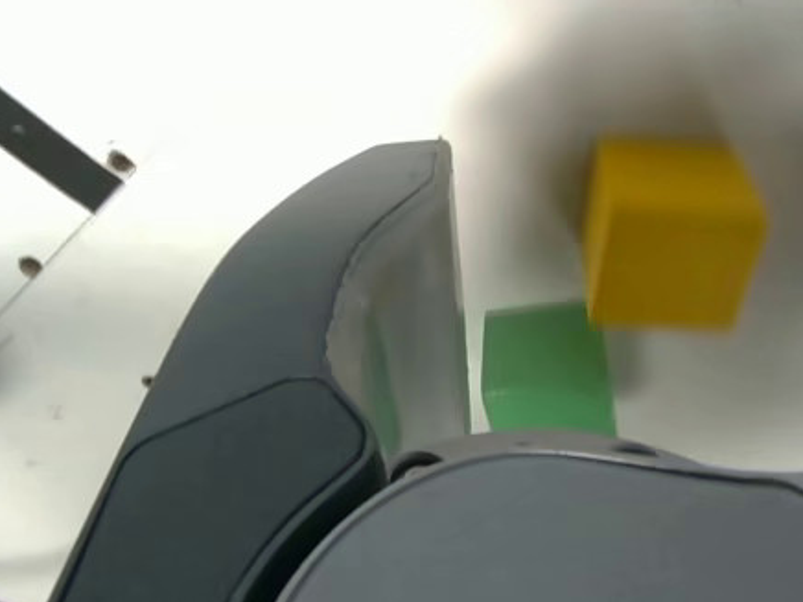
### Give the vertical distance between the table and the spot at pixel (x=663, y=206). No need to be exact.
0.04 meters

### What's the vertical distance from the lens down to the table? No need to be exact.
0.20 meters

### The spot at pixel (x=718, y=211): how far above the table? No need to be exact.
0.04 meters

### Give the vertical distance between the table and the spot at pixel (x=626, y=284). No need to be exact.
0.04 meters

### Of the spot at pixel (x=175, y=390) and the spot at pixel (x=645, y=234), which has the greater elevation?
the spot at pixel (x=175, y=390)

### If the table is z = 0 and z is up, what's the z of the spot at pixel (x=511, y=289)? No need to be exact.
0.00 meters

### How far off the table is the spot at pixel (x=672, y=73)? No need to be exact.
0.00 meters

